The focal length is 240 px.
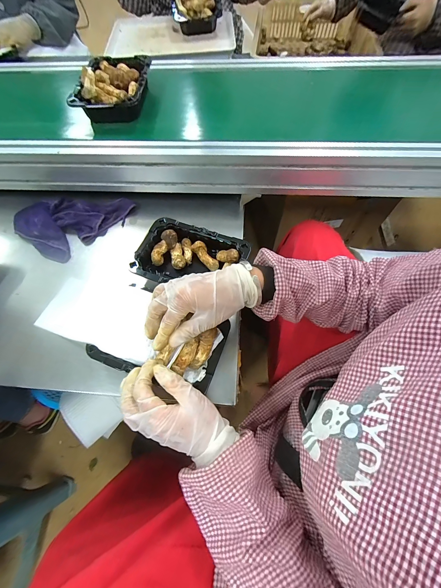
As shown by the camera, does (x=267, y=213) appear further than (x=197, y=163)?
Yes

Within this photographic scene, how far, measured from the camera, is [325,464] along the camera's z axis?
0.736 feet

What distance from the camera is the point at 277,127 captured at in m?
0.680

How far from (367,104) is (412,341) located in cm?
64.2

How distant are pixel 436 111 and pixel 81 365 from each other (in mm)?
941

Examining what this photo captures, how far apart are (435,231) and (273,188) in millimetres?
1208

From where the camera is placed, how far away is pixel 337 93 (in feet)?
1.857

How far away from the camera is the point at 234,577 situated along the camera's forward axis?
0.237m

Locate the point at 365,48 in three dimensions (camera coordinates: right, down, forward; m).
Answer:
(0.587, -0.992, 0.984)

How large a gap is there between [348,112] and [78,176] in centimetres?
65.3

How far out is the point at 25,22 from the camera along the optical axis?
0.798 metres

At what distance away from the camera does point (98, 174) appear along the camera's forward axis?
17.81 inches

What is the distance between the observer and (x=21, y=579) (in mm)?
574

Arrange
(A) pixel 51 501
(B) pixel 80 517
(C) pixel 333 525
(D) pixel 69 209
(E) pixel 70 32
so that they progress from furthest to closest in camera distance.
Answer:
(E) pixel 70 32
(A) pixel 51 501
(D) pixel 69 209
(B) pixel 80 517
(C) pixel 333 525

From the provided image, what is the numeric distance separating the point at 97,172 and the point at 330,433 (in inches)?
21.01

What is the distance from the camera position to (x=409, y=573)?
14.1cm

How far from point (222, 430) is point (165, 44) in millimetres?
858

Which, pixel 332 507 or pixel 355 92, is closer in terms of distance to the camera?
pixel 332 507

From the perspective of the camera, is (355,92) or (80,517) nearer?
(80,517)

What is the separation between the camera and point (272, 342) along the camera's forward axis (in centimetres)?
60.9

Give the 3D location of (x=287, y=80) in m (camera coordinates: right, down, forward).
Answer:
(0.149, -0.477, 0.544)

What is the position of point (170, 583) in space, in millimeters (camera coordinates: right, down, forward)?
(-55, 321, 270)

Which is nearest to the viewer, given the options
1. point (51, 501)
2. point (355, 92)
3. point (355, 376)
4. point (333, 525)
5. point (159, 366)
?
point (333, 525)
